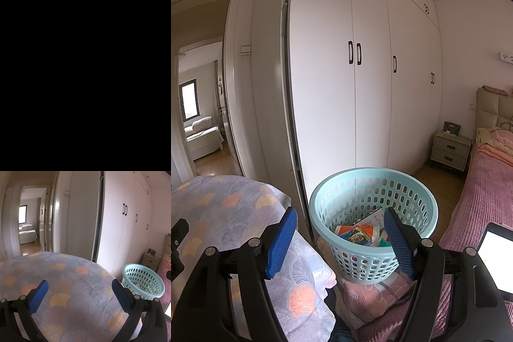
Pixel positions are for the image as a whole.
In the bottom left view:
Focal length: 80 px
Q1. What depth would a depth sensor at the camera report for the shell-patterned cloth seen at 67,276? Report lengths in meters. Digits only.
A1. 0.257

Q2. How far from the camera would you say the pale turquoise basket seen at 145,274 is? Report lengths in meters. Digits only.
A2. 0.405

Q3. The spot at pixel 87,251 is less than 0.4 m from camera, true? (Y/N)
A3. N.

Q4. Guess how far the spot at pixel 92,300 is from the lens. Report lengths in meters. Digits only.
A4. 0.184

